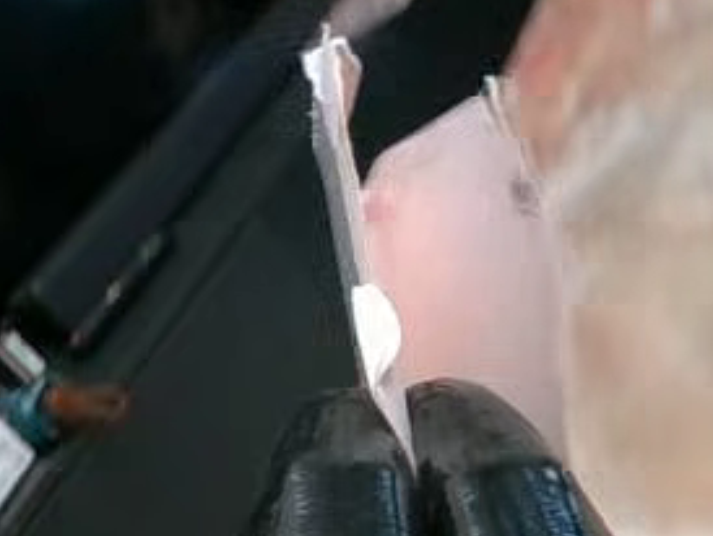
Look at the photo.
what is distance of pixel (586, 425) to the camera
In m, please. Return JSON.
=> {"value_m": 0.283}
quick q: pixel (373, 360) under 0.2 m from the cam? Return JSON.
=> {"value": true}
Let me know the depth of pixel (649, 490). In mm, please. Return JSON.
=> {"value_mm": 250}
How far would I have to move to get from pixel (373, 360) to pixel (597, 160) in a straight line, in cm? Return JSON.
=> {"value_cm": 31.8}
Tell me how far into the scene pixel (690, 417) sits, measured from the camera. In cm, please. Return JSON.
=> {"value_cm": 26.1}
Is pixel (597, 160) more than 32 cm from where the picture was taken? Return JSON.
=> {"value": true}
